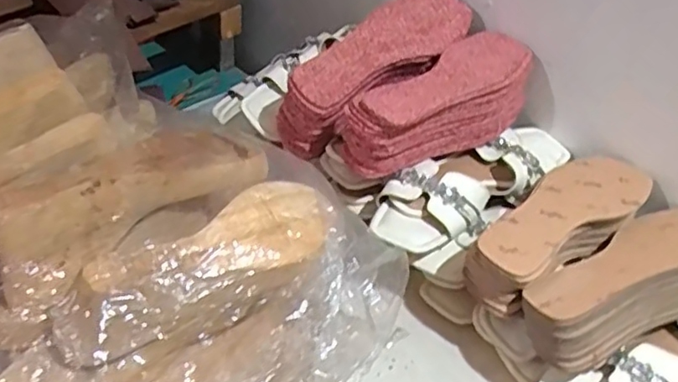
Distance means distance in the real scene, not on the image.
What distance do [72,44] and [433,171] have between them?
436 millimetres

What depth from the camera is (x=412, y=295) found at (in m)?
0.692

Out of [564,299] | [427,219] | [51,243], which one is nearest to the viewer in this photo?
[51,243]

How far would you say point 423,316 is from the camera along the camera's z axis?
0.683 meters

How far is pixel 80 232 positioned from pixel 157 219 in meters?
0.057

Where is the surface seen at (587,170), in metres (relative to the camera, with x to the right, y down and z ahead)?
(0.272, -0.023, 0.687)

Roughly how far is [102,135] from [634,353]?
0.514m

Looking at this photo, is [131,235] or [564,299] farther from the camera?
[564,299]

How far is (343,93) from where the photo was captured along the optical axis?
68.6 centimetres

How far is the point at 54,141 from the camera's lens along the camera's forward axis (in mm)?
506

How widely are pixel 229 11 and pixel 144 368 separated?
2.525 feet

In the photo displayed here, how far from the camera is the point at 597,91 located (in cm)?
73.6

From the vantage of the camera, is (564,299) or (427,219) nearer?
(564,299)

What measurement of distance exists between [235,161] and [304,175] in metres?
0.079

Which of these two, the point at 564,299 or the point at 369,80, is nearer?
the point at 564,299

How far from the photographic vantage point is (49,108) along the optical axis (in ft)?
1.833

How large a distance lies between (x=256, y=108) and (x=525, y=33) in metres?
0.335

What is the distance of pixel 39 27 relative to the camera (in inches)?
27.25

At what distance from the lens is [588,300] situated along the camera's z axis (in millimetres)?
552

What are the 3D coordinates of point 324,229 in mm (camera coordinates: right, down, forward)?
(-11, 31, 503)

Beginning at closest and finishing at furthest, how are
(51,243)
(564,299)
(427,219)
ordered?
(51,243)
(564,299)
(427,219)

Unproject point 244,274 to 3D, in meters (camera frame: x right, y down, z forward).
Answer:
(-0.067, 0.058, 0.443)

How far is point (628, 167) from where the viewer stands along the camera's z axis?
27.27 inches
